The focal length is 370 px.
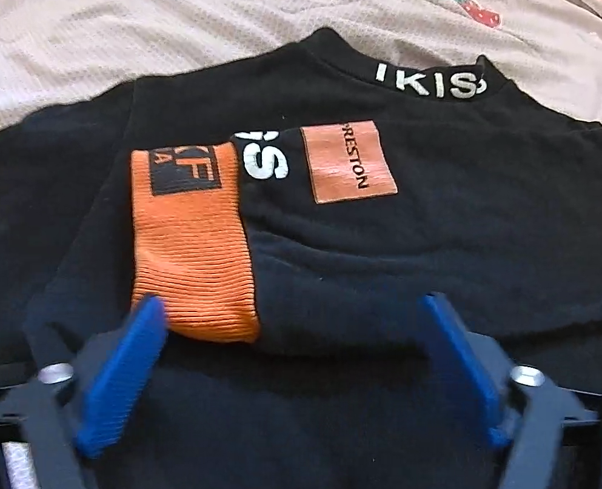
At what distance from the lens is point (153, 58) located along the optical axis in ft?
0.703

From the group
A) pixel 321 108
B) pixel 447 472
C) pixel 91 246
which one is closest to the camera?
pixel 447 472

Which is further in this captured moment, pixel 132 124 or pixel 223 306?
pixel 132 124

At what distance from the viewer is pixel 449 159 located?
0.195m

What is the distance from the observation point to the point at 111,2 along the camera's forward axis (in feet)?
0.762

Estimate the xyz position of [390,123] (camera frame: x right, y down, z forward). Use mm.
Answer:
(51, -67, 198)

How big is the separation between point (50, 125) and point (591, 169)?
361 mm

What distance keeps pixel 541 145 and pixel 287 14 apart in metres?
0.211

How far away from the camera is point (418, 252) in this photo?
168mm

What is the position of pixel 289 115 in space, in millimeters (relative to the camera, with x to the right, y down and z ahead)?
(-6, -69, 192)

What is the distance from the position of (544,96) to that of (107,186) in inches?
13.49

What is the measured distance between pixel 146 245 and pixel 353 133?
0.381ft

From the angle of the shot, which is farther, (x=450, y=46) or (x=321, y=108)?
(x=450, y=46)

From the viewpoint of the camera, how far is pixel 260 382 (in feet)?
0.440

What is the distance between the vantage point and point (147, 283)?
130 millimetres

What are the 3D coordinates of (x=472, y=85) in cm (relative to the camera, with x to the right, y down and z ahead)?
(12.0, -10.7, 22.2)

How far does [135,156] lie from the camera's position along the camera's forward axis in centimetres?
15.4

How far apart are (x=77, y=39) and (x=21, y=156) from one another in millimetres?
126

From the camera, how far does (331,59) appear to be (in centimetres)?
21.2

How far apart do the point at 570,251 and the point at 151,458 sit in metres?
0.236

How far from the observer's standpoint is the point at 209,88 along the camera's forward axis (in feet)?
0.632

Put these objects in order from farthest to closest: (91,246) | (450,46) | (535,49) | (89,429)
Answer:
(535,49) → (450,46) → (91,246) → (89,429)

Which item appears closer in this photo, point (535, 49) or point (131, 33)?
point (131, 33)
